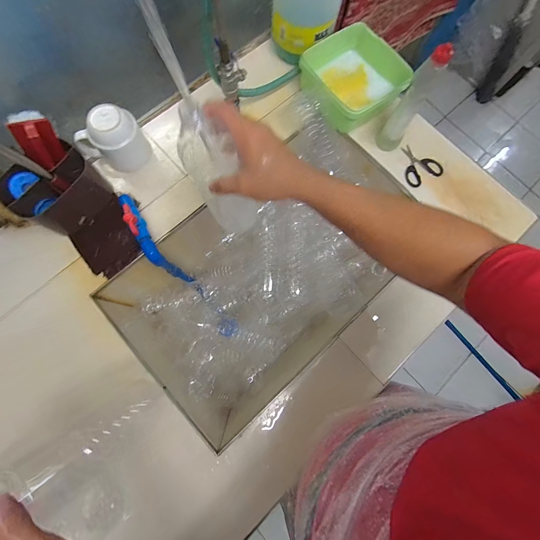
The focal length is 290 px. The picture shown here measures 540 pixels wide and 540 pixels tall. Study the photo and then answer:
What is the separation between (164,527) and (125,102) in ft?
2.70

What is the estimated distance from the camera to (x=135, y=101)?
63.7 cm

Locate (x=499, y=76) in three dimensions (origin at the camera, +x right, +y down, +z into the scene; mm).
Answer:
(1484, -1247, 1866)

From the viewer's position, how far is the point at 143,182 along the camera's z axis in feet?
2.25

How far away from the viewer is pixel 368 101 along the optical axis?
0.72m

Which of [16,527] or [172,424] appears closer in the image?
[16,527]

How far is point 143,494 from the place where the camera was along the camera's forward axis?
501 mm

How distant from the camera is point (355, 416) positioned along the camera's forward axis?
400 mm

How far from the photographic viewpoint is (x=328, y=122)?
682mm

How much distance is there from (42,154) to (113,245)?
197 millimetres

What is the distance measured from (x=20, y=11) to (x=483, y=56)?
2419mm

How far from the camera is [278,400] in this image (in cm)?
54.9

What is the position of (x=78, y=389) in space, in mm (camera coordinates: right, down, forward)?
(-391, 243, 590)

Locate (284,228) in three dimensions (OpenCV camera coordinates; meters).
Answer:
(0.036, -0.100, 0.702)

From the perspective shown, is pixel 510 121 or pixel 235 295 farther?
pixel 510 121

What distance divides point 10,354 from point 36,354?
0.142 ft

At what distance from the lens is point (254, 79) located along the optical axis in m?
0.84

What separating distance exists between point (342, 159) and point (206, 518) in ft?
2.66

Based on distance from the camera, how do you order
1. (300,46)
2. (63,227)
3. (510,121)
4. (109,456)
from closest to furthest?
(109,456)
(63,227)
(300,46)
(510,121)

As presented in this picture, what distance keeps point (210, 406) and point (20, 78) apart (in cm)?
68.8

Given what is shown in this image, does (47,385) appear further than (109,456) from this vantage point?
Yes

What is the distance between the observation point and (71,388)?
1.929 feet

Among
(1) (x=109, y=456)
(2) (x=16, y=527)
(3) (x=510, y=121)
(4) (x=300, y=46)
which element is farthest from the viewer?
(3) (x=510, y=121)
